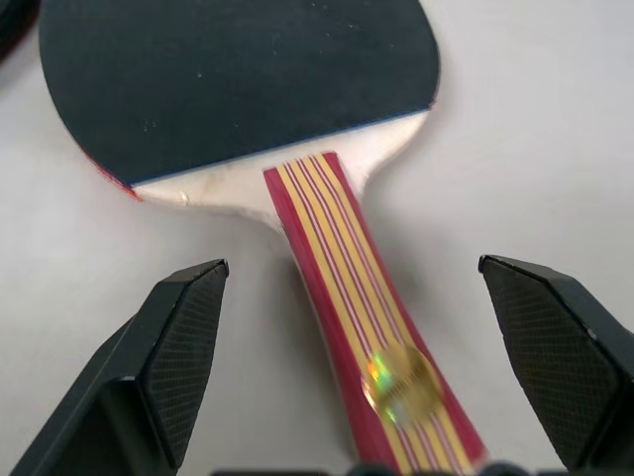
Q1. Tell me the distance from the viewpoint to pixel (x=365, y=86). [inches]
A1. 6.3 in

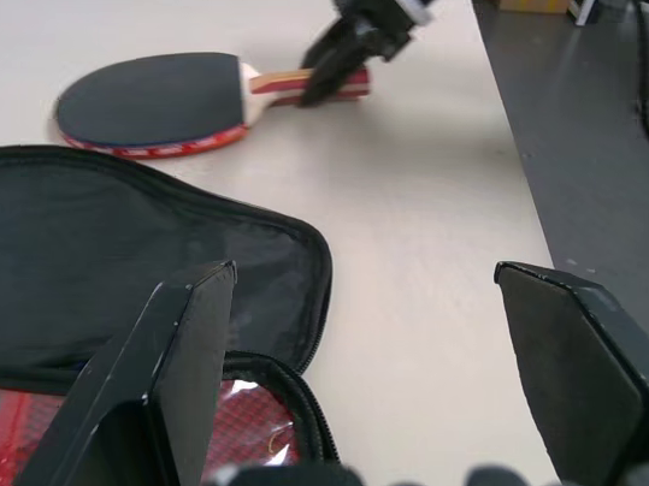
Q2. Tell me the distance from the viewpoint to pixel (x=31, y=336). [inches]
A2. 8.9 in

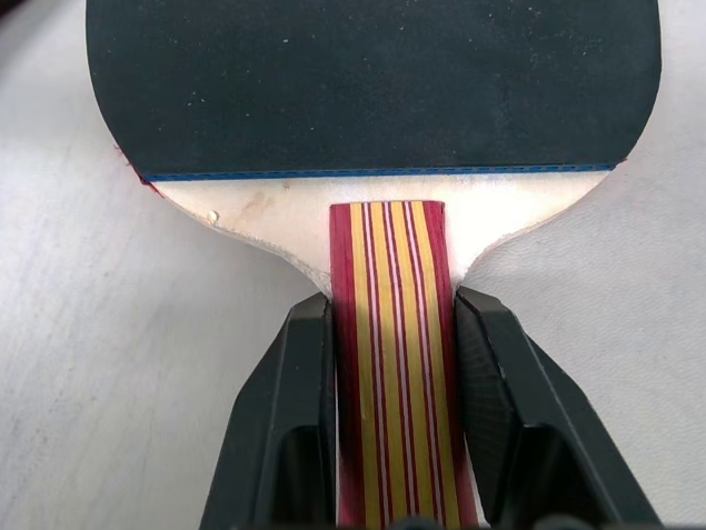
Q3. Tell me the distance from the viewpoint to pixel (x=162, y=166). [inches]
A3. 3.9 in

